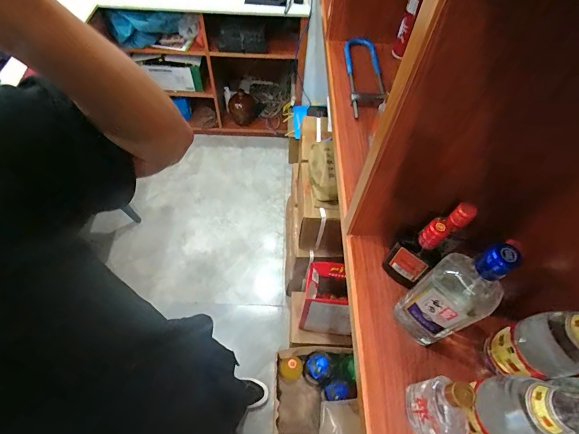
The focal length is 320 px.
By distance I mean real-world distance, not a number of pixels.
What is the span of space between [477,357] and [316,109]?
1310 mm

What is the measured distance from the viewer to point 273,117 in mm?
2140

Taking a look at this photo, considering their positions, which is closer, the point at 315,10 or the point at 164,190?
the point at 315,10

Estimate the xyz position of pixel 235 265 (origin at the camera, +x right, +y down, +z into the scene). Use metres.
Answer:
(-0.288, 0.258, 1.720)

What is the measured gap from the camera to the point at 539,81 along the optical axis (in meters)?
0.302

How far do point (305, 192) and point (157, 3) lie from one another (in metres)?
1.348

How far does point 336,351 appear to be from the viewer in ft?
3.973

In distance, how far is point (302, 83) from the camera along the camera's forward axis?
6.063 feet

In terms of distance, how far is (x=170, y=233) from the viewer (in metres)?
1.794

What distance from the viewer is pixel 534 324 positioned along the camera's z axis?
16.13 inches

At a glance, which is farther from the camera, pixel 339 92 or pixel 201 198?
pixel 201 198

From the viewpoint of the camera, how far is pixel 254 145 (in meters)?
2.113

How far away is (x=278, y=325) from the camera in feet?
5.129

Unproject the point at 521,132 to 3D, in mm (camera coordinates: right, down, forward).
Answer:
(273, -99, 380)

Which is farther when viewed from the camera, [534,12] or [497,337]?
[497,337]

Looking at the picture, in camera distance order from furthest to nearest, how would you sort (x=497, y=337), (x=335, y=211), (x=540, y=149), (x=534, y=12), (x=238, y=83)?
1. (x=238, y=83)
2. (x=335, y=211)
3. (x=497, y=337)
4. (x=540, y=149)
5. (x=534, y=12)

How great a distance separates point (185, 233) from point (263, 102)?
1028mm

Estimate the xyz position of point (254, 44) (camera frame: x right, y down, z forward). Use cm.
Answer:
(-17.7, -86.9, 163.0)

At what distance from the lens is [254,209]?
186.5cm

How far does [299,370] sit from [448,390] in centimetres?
97.2

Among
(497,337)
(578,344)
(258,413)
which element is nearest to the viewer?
(578,344)

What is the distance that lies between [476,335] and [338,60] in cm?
73.4

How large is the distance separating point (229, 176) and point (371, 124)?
4.450 ft
